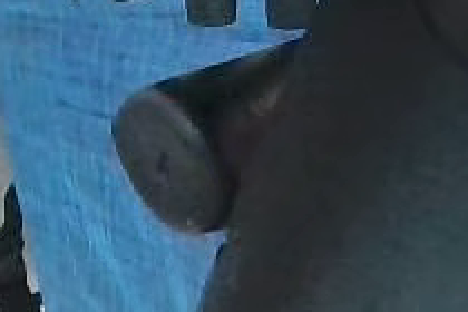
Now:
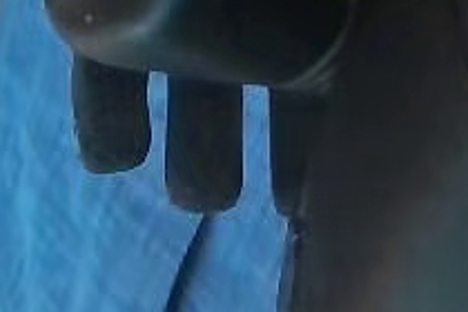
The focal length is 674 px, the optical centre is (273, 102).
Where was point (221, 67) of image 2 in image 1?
on the gripper
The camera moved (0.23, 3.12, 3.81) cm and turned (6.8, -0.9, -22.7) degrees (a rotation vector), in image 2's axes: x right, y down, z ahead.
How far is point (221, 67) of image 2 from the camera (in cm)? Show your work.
In image 1: it moves with the camera, so can't triangulate
Depth by eye ≈ 7.2 cm
